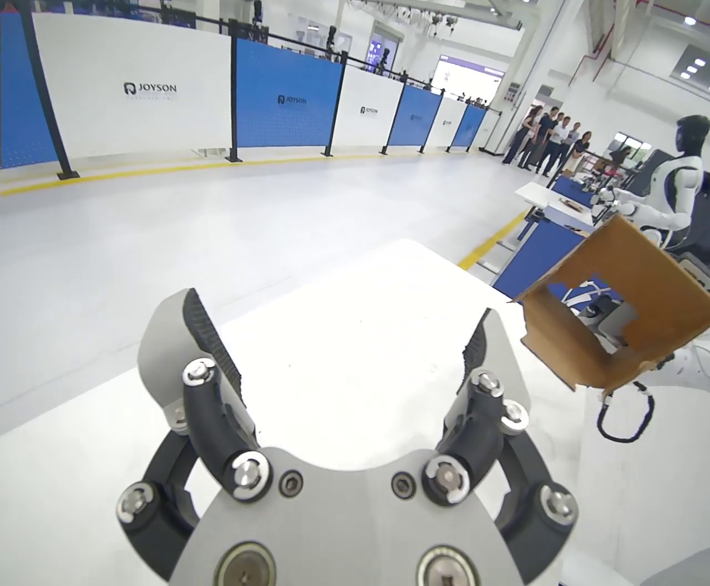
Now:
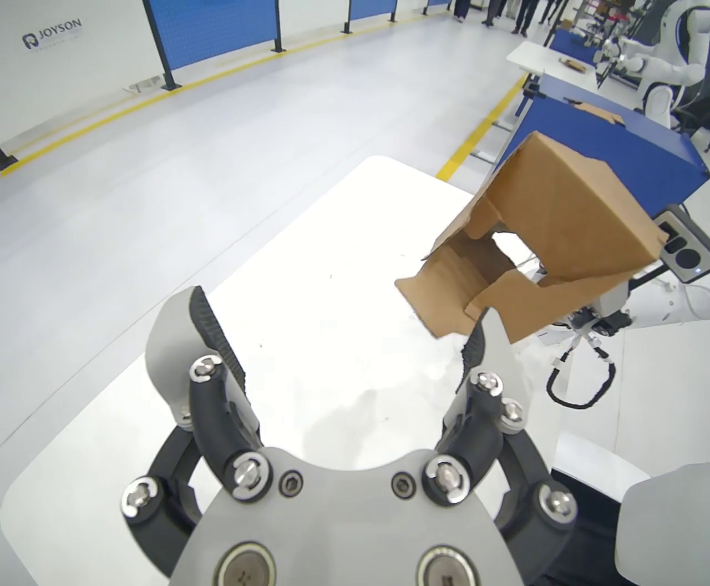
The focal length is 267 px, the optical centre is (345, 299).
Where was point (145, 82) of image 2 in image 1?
[213, 150]
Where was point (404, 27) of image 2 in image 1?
[429, 158]
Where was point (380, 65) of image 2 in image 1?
[407, 181]
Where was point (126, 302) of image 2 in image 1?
[135, 322]
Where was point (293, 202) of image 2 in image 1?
[315, 270]
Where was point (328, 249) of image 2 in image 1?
[360, 299]
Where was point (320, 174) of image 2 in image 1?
[344, 252]
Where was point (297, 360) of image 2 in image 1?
[321, 386]
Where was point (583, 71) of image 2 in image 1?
[581, 211]
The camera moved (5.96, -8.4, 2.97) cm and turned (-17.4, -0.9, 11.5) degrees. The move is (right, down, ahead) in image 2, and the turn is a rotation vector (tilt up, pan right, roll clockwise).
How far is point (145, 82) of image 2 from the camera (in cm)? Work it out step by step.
Same point in image 1: (213, 150)
Lens distortion: too large to triangulate
Depth by eye ≈ 218.7 cm
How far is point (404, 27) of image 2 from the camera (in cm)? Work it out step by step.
Same point in image 1: (429, 158)
Lens distortion: too large to triangulate
Depth by eye ≈ 389.9 cm
